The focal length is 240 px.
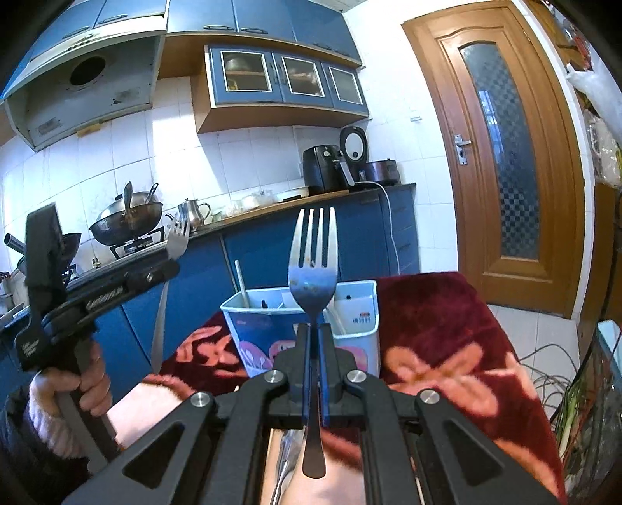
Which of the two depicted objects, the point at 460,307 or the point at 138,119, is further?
the point at 138,119

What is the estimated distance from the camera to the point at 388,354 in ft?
0.997

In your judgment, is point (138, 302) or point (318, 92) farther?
point (318, 92)

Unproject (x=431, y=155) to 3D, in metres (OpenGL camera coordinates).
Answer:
(0.738, 0.704, -1.214)

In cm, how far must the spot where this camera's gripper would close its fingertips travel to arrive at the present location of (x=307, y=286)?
3.1

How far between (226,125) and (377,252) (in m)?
1.071

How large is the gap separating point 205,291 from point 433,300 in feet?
2.088

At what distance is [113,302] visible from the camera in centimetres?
12.2

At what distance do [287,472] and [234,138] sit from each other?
4.694 ft

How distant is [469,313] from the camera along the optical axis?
12.50 inches

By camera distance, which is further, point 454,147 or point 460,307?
point 454,147

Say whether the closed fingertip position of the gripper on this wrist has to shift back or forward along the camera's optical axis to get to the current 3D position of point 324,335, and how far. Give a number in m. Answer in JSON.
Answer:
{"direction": "back", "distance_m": 0.023}

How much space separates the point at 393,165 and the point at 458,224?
1.786 ft

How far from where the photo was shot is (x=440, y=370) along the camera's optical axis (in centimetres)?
25.8

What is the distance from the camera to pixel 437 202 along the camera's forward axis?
131.4 cm

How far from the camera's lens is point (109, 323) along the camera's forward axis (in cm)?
50.4

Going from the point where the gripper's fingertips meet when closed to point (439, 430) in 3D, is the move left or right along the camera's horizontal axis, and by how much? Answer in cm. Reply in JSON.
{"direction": "right", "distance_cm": 3.5}

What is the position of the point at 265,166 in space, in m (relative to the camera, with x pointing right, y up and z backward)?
(-0.276, 0.616, -1.305)

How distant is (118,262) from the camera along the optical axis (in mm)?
521

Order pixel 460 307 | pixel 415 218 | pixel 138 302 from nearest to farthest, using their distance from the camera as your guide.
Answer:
pixel 460 307 < pixel 138 302 < pixel 415 218

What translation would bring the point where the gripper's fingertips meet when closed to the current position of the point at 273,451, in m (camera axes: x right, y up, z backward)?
(-0.040, -0.146, -0.057)

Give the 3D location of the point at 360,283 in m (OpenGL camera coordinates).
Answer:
(0.059, -0.017, -0.283)

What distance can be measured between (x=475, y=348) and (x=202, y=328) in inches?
20.37

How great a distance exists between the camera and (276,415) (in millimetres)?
66

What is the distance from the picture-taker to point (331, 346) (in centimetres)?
9.8

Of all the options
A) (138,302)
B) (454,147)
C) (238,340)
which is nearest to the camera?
(238,340)

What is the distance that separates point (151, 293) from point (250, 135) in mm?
1073
